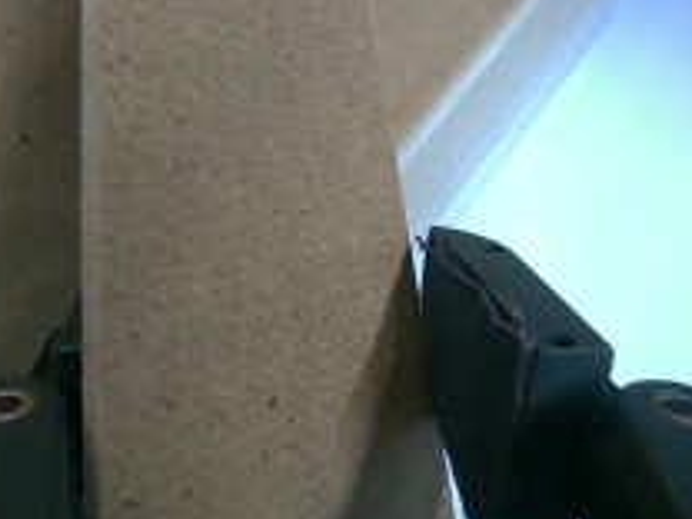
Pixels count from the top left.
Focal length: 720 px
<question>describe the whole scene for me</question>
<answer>a flat, speckled brown piece that looks like cardboard or fiberboard fills the middle of the view, with black gripper parts on both sides near the bottom. behind it there's more brown material, a whitish strip running diagonally, and a bright pale bluish area on the right. the picture is close up and a bit blurry.</answer>
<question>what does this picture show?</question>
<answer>a close-up from a robot's wrist or hand-held gripper, with a speckled brown board-like piece between its black fingers.</answer>
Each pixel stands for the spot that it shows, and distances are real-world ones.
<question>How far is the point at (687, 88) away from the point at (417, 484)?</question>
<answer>distance from the point at (687, 88) to the point at (417, 484) is roughly 19.2 centimetres</answer>
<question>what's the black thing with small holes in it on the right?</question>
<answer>a gripper finger</answer>
